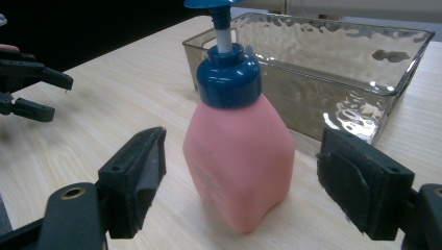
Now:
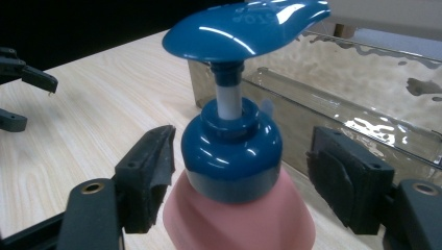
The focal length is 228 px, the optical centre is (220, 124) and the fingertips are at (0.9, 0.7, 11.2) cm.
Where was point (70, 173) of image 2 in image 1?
[95, 151]
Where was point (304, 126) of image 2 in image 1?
[286, 85]
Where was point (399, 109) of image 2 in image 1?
[368, 74]
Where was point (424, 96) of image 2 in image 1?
[386, 60]
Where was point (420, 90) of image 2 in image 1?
[382, 55]
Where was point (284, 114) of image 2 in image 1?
[270, 80]
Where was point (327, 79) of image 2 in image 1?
[305, 56]
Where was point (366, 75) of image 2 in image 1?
[336, 48]
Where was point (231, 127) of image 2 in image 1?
[228, 54]
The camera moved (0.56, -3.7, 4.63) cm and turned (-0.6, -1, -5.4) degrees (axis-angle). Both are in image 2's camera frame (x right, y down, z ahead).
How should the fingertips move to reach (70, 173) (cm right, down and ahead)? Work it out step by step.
Match in image 1: (95, 151)
Lens distortion: small
Without the rotation = (95, 151) rotated by (0.6, 1, 5.4) degrees = (98, 137)
Shift in y = 137 - 173 = -36 px
Pixels from centre = 137 - 124 = 13 px
Depth = (focal length × move down - pixels from centre × move ahead) / shift = (228 × (-3.7) - 13 × 4.63) / (-36) = (-843.6 - 60.19) / (-36) = -903.79 / (-36) = 25.1 cm
Right of the camera ≈ -16.8 cm
Down from the camera ≈ 5.4 cm
From the fingertips = (right, down, depth) - fingertips = (-16.8, 5.4, 25.1) - (0.9, 0.7, 11.2) = (-17.7, 4.7, 13.9) cm
Between the fingers? no
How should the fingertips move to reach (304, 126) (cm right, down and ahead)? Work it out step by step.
Match in image 1: (286, 85)
Lens distortion: small
Without the rotation = (286, 85) rotated by (0.6, 1, 5.4) degrees = (294, 89)
Shift in y = 89 - 126 = -37 px
Pixels from centre = 89 - 124 = -35 px
Depth = (focal length × move down - pixels from centre × move ahead) / shift = (228 × (-3.7) - (-35) × 4.63) / (-37) = (-843.6 - (-162.05)) / (-37) = -681.55 / (-37) = 18.4 cm
Right of the camera = (x - centre x) × depth / focal length = (304 - 220) × 18.4 / 228 = 6.8 cm
Down from the camera = (y - centre y) × depth / focal length = (126 - 124) × 18.4 / 228 = 0.2 cm
From the fingertips = (right, down, depth) - fingertips = (6.8, 0.2, 18.4) - (0.9, 0.7, 11.2) = (5.9, -0.5, 7.2) cm
Between the fingers? no
